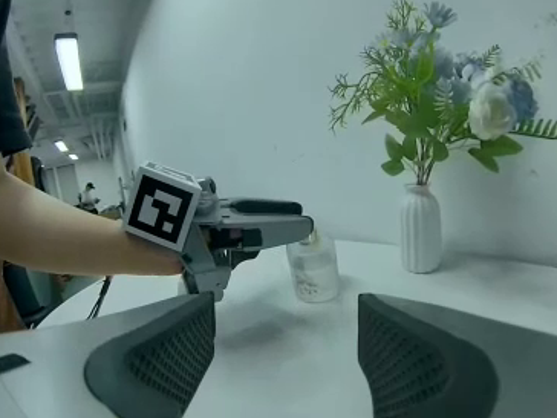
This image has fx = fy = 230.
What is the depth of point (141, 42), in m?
1.511
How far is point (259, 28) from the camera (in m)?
0.545
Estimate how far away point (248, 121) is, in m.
0.662
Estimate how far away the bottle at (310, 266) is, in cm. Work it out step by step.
Physical size: about 6.5 cm
Edge pixels: (290, 271), (335, 261)
Apparent size = sqrt((335 - 290)^2 + (271 - 261)^2) = 46 px
Depth = focal length * physical size / apparent size = 230 * 6.5 / 46 = 32.5 cm
